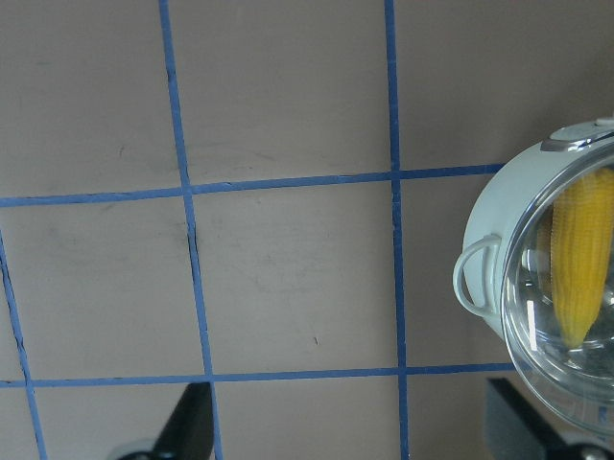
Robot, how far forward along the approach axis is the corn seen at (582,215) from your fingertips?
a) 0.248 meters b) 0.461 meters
a
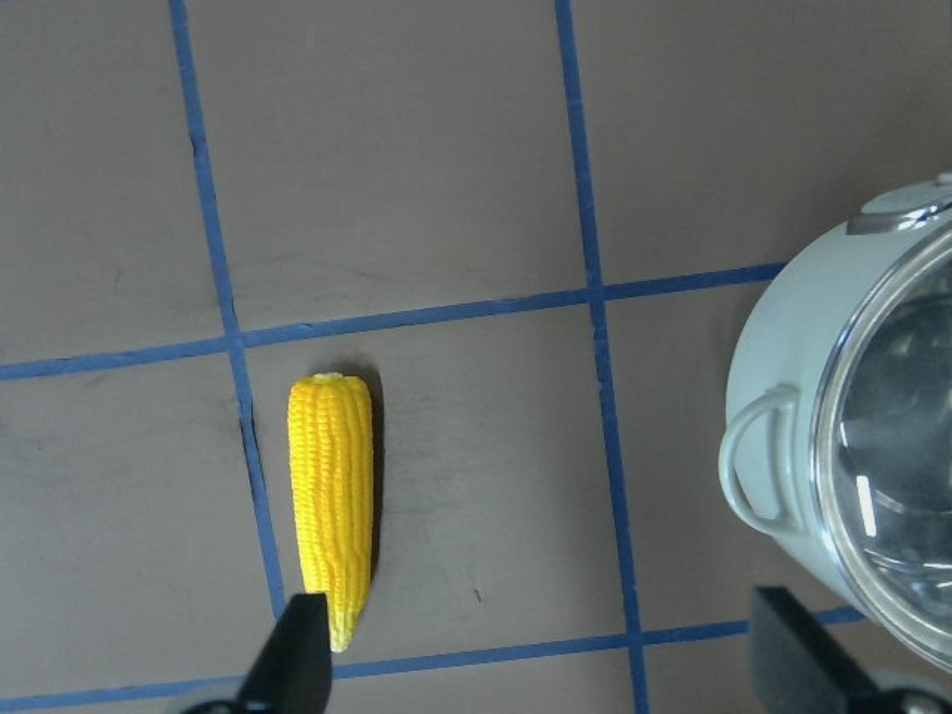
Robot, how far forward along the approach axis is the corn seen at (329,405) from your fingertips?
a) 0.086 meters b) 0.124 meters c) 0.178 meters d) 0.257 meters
d
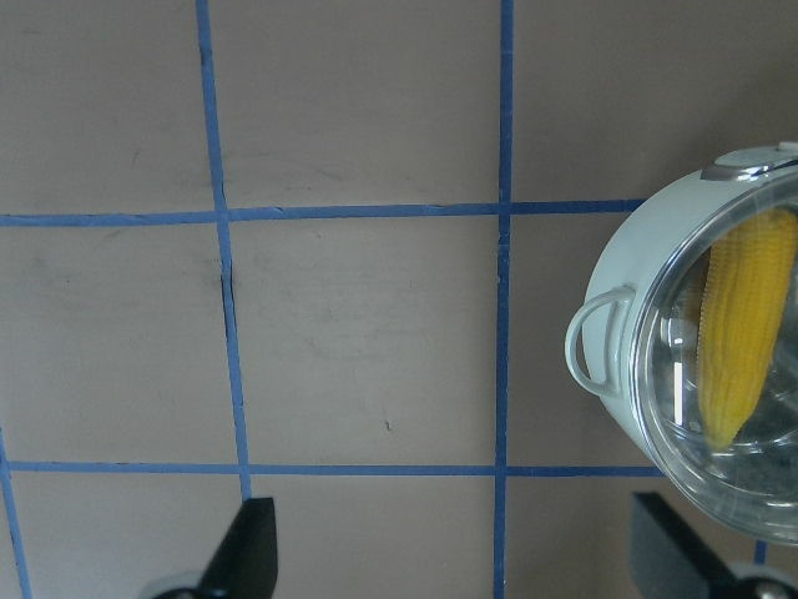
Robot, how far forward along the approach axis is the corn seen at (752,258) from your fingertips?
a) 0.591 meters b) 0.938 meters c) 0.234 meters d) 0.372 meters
c
